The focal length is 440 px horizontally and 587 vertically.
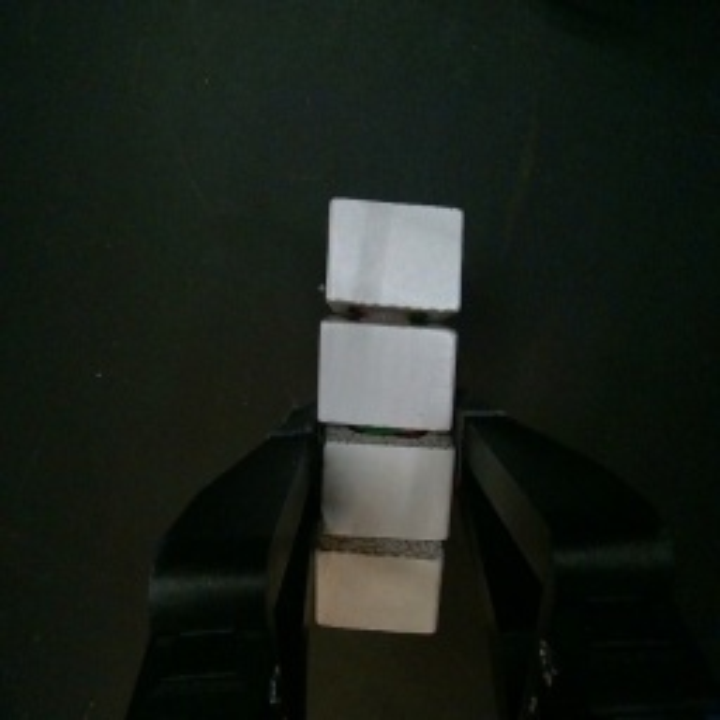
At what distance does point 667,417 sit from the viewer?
16.5 cm

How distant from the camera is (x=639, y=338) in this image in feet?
0.53

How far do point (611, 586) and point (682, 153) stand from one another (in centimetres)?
13.3

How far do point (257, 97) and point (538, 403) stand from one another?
5.49 inches

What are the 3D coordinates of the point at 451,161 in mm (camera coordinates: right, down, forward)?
(34, -55, 162)

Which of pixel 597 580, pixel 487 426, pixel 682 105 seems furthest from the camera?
pixel 682 105

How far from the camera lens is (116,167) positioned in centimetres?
17.8

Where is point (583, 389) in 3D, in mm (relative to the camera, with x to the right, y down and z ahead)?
(86, 8, 168)

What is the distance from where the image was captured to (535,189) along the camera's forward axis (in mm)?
159

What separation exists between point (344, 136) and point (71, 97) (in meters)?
0.11

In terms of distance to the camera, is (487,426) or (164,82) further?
(164,82)

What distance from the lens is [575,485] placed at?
0.08 meters

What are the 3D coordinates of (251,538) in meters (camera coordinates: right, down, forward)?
(-0.018, 0.023, 0.075)

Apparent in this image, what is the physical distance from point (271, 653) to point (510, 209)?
13.8cm

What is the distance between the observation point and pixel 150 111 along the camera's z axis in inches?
6.81

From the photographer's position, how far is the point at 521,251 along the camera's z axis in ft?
0.54

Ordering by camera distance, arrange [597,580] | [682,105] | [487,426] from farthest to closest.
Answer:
[682,105]
[487,426]
[597,580]

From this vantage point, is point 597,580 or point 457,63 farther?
point 457,63

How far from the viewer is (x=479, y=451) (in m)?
0.10

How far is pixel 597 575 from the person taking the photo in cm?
7.1

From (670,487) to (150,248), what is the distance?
8.66 inches

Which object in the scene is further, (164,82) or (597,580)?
(164,82)

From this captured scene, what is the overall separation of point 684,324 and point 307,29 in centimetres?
16.0
